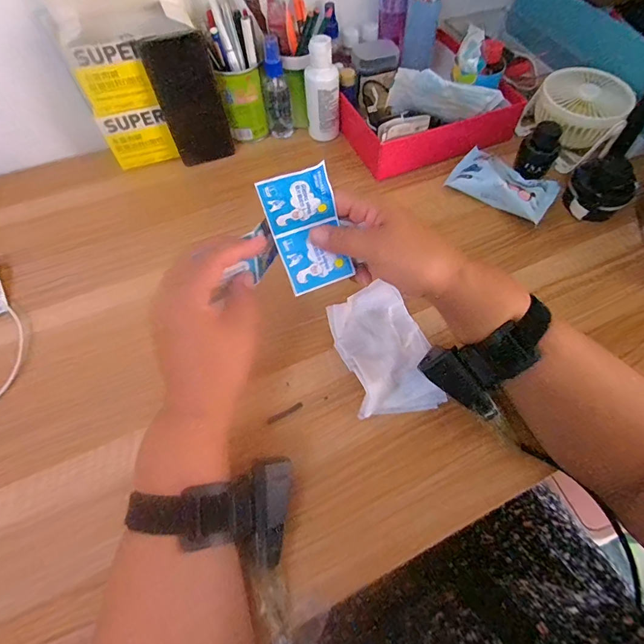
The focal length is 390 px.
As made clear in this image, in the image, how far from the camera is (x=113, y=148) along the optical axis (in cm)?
49.2

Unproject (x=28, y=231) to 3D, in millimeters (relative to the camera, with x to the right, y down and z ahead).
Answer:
(-358, -113, 493)

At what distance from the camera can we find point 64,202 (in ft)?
1.69

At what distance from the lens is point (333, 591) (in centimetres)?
30.4

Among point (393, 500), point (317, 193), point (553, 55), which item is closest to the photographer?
point (317, 193)

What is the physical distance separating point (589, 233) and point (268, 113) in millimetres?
443

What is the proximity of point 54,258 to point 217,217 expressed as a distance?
18.8 cm

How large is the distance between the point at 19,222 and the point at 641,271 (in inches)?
29.24

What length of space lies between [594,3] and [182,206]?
0.60m

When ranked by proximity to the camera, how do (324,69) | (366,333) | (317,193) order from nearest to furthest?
1. (317,193)
2. (366,333)
3. (324,69)

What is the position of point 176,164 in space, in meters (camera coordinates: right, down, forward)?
(-0.194, -0.212, 0.522)

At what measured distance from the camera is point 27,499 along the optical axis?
338 millimetres

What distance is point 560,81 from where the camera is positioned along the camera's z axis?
47.2 centimetres

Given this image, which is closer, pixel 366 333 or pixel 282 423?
pixel 282 423

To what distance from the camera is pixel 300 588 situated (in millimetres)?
299

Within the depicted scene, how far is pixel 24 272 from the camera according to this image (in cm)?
45.0

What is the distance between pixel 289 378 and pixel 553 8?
2.109ft

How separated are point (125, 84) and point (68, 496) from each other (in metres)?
0.42

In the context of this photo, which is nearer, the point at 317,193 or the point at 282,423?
the point at 317,193

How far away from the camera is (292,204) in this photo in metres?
0.29

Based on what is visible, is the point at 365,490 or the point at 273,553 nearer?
the point at 273,553

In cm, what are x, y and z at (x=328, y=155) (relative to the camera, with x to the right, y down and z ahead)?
(1.0, -23.0, 52.0)

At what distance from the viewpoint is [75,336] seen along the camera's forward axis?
0.41 metres
